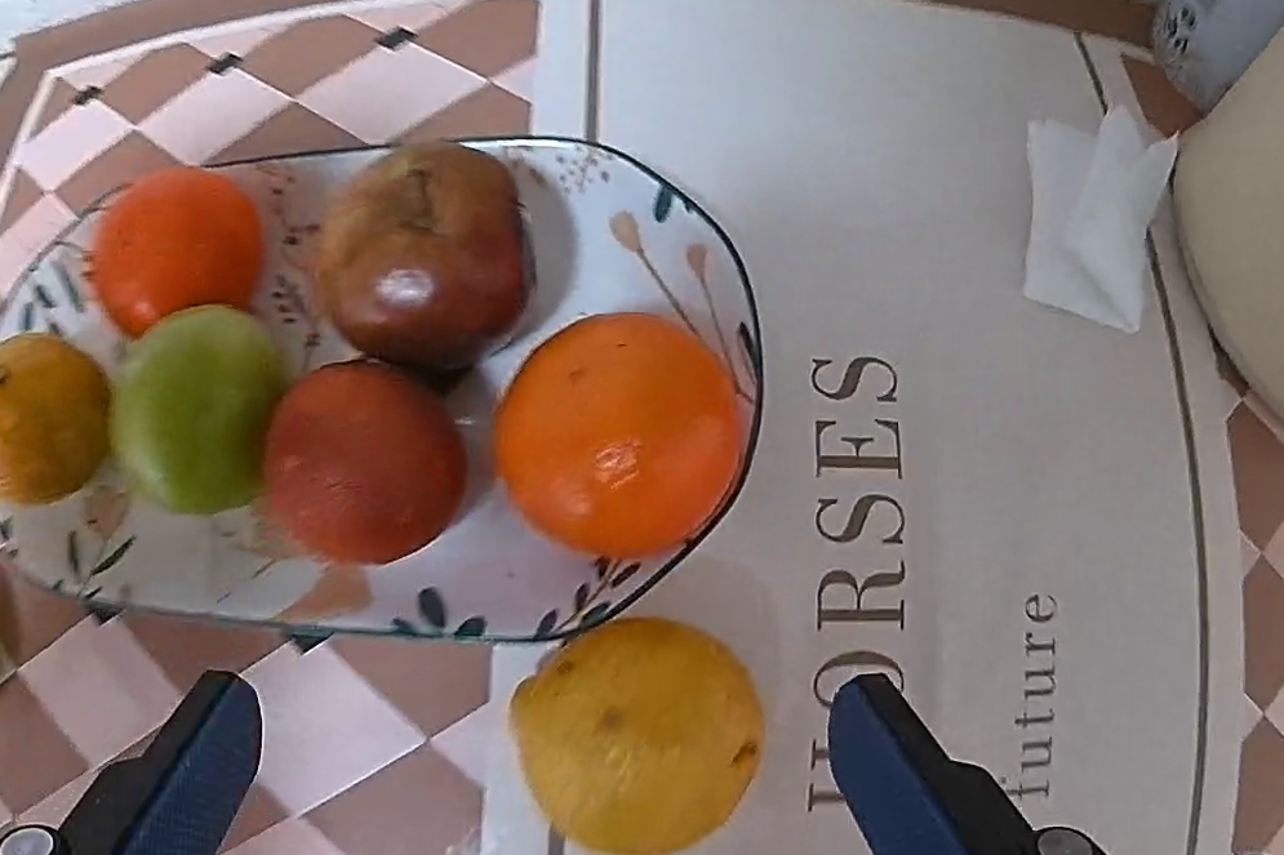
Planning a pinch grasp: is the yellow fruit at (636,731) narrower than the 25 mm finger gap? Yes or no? no
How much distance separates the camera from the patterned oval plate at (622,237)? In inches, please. 9.7 in
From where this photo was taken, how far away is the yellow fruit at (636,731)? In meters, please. 0.168 m
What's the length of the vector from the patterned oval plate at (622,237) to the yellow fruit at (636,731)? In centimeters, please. 15.2 cm
